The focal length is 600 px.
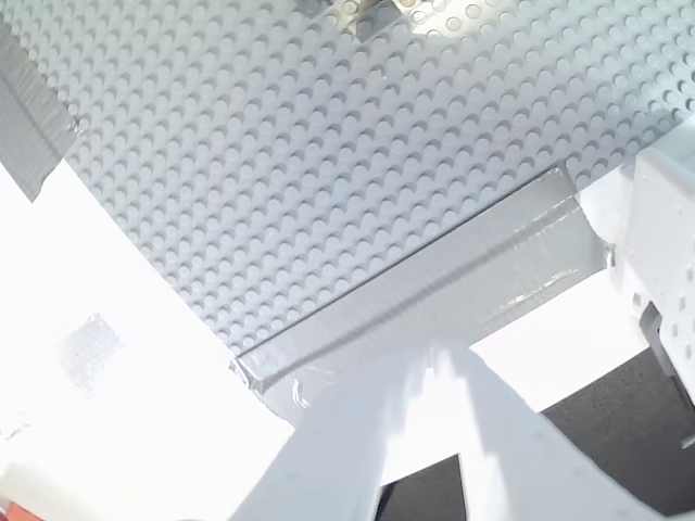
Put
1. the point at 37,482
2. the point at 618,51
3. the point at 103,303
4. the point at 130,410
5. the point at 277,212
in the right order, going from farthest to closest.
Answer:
1. the point at 37,482
2. the point at 130,410
3. the point at 103,303
4. the point at 277,212
5. the point at 618,51

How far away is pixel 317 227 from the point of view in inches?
8.55

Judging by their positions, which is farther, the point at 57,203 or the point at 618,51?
the point at 57,203

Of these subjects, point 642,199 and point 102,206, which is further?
point 102,206

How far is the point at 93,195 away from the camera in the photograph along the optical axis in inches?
8.41

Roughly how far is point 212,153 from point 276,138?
0.025 meters

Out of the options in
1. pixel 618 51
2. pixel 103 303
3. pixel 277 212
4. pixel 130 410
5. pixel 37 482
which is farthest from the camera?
pixel 37 482

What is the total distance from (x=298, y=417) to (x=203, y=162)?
127 mm

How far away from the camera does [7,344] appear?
0.252m

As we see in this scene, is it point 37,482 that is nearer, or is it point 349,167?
point 349,167

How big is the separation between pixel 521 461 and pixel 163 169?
0.580 ft

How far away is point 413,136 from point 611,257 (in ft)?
0.307

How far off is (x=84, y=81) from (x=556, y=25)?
6.82 inches

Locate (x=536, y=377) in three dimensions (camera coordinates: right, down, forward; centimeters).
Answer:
(6.9, 6.2, 25.0)

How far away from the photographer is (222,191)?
0.700 ft

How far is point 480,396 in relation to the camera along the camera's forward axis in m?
0.094

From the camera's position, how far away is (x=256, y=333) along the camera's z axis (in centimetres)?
24.1

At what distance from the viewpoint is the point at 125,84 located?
0.192 meters

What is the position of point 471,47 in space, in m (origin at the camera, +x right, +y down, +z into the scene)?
(0.030, -0.063, 0.187)

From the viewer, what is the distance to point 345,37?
7.31 inches

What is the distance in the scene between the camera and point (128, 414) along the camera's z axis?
0.267 m

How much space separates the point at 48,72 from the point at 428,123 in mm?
150

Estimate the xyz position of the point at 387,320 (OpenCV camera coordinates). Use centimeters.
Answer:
(0.2, 3.3, 23.6)
